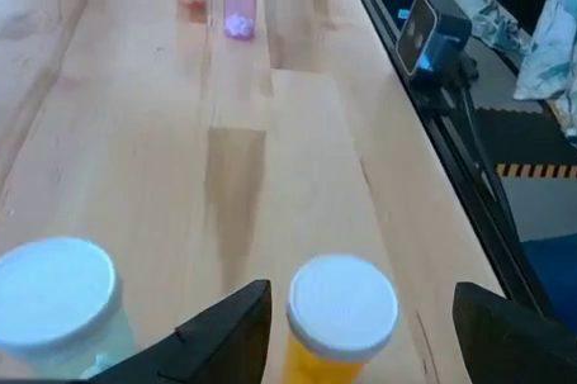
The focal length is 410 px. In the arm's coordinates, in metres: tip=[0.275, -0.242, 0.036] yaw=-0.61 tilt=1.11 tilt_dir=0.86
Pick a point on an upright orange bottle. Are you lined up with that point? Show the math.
Upright orange bottle: pixel (341, 335)
Spot straight below the gripper: (371, 301)
Gap right in the image ≈ -0.010 m
Gap up in the image ≈ -0.015 m
Image right, in the arm's axes = (cos(yaw), sin(yaw)) = (cos(-0.61), sin(-0.61)) = (0.820, -0.573)
Image up, in the arm's axes = (-sin(yaw), cos(yaw)) = (0.573, 0.820)
Move = gap right × image right + gap up × image up = -0.010 × (0.820, -0.573) + (-0.015) × (0.573, 0.820) = (-0.017, -0.007) m
New position = tip + move = (0.275, -0.242) + (-0.017, -0.007) = (0.258, -0.249) m
Distance to move = √((-0.017)² + (-0.007)²) = 0.018 m
Lined up (within 0.02 m)? 0.018 < 0.02, so yes
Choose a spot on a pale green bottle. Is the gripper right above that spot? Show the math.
Pale green bottle: pixel (46, 309)
Spot straight below the gripper: (371, 301)
Gap right in the image ≈ -0.072 m
Gap up in the image ≈ -0.016 m
Image right, in the arm's axes = (cos(yaw), sin(yaw)) = (cos(-0.61), sin(-0.61)) = (0.820, -0.573)
Image up, in the arm's axes = (-sin(yaw), cos(yaw)) = (0.573, 0.820)
Move = gap right × image right + gap up × image up = -0.072 × (0.820, -0.573) + (-0.016) × (0.573, 0.820) = (-0.068, 0.028) m
New position = tip + move = (0.275, -0.242) + (-0.068, 0.028) = (0.207, -0.214) m
Distance to move = √((-0.068)² + 0.028²) = 0.074 m
Lined up (within 0.02 m)? 0.074 ≥ 0.02, so no
